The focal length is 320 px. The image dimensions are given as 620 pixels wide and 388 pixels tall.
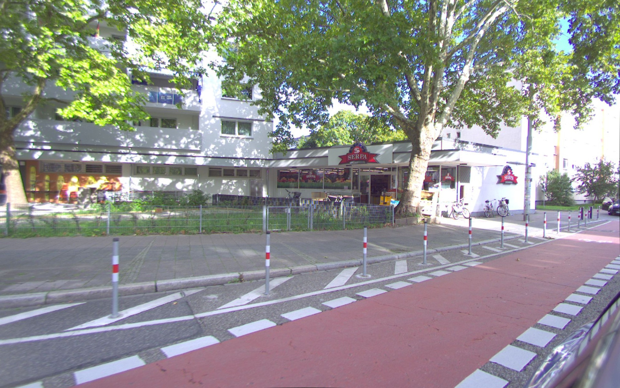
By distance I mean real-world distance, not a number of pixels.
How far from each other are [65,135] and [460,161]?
2436 cm

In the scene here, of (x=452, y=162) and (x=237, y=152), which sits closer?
(x=452, y=162)

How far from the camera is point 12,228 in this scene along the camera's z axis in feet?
28.8

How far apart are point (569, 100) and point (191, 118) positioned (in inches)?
962

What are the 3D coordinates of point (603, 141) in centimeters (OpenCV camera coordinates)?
(4553, -725, 4910)

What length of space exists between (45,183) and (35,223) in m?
13.7

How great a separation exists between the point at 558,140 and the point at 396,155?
35.6 m

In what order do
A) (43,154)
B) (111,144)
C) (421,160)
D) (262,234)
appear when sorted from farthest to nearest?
(111,144) → (43,154) → (421,160) → (262,234)

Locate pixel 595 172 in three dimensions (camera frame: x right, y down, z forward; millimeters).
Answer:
(35525, -2104, 39262)

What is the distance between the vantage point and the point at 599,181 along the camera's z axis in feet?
126

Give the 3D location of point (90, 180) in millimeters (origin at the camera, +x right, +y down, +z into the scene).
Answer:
(-14536, -609, 21690)

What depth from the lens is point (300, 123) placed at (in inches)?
733

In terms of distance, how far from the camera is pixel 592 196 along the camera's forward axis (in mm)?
39488

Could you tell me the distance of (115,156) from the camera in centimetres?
2045

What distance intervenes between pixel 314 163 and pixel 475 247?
501 inches

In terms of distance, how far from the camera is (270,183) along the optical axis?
25340 mm

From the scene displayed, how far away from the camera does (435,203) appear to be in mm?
17283

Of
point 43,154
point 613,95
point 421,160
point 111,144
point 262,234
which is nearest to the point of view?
point 262,234

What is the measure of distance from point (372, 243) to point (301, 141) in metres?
57.9

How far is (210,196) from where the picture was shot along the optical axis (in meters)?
20.5

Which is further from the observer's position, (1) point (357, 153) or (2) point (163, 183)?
(2) point (163, 183)

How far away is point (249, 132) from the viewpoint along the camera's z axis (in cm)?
2559

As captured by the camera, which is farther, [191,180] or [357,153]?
[191,180]
